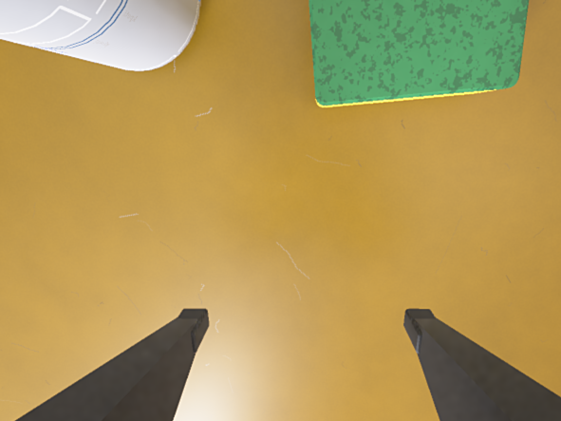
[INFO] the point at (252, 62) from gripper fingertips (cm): 9.9
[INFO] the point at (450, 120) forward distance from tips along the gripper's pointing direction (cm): 3.3
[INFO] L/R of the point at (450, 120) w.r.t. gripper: right
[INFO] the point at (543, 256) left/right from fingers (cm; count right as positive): 10.8
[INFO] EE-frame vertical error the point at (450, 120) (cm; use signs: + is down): -6.9
